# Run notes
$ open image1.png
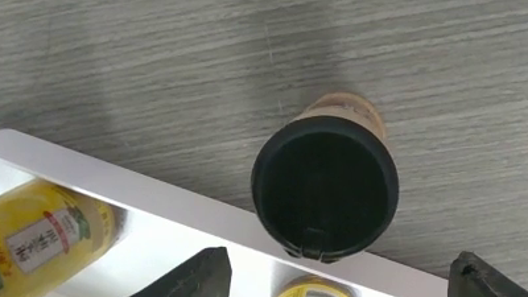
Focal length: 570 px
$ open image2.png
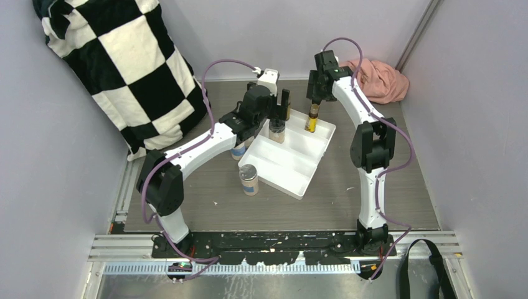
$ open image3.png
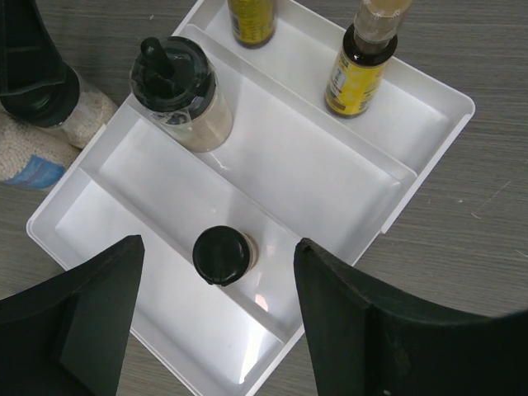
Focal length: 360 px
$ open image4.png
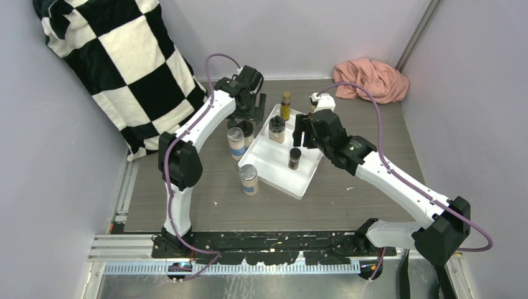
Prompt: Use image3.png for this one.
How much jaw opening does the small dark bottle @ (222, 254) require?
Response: 4.2 cm

